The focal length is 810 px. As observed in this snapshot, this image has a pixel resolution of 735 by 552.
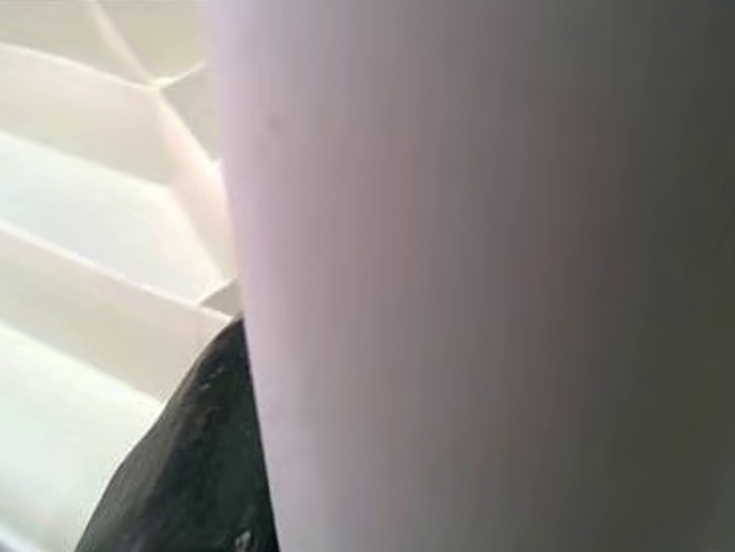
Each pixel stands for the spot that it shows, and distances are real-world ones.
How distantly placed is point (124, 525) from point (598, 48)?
0.153 feet

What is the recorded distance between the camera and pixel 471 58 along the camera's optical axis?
0.150 feet

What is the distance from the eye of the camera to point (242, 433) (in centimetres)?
6.5

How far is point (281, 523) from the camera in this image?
0.062 meters

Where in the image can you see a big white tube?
(610, 212)

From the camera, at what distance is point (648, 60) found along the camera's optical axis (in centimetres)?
4.3

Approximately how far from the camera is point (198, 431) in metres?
0.065

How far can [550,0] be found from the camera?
43 mm

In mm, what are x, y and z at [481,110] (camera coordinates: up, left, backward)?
(10, -7, -47)

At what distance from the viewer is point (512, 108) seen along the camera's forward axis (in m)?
0.046

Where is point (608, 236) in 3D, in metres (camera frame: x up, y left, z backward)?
(0.002, -0.015, -0.049)

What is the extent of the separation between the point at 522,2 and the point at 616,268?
0.017 metres

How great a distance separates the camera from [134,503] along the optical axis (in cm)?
6.2

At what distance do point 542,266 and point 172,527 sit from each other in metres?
0.032
